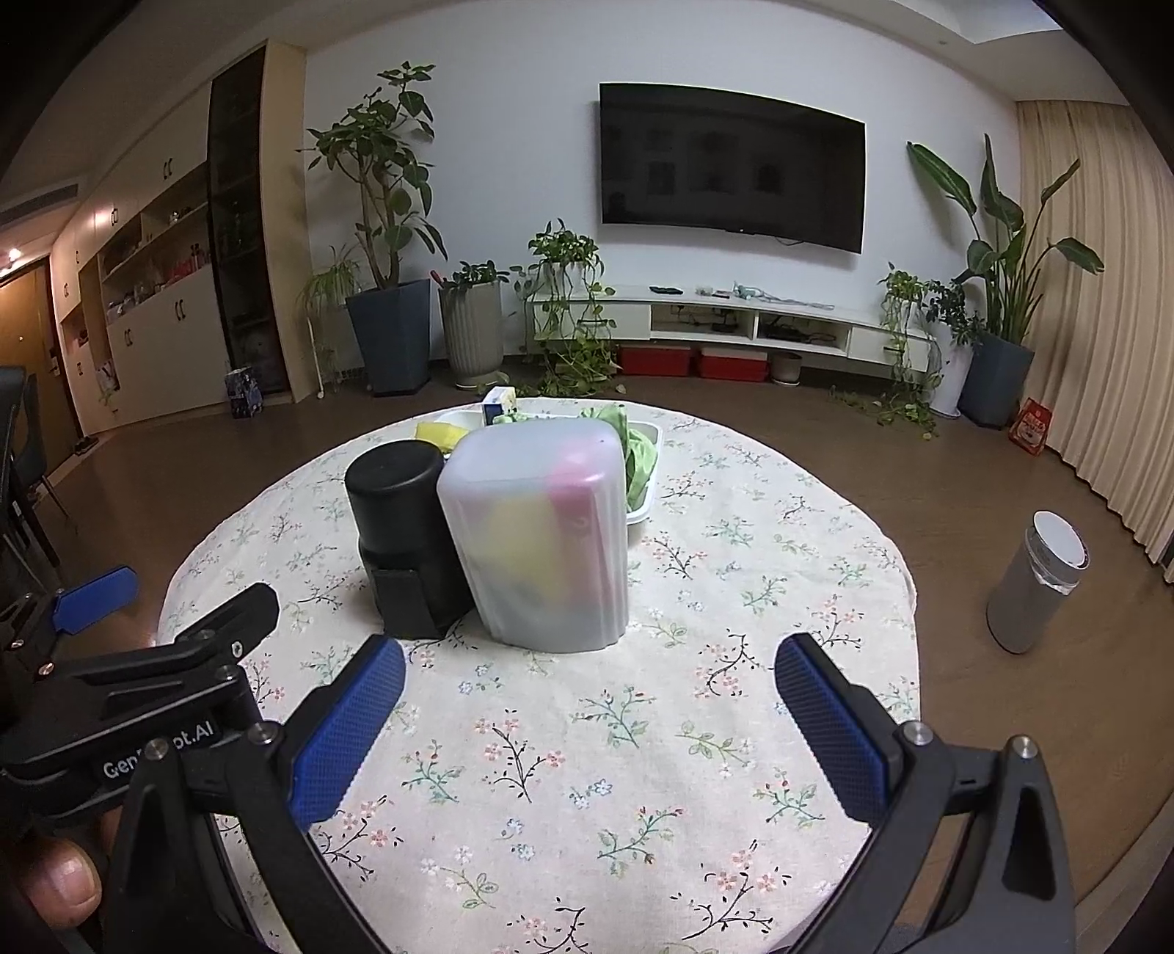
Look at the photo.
- the frosted translucent plastic container, width
Give it in centimeters. Tell me briefly.
- Roughly 9.8 centimetres.
- How much does the frosted translucent plastic container measure along its longest side (centimeters)? Tell me briefly.
- I'd say 14.8 centimetres.
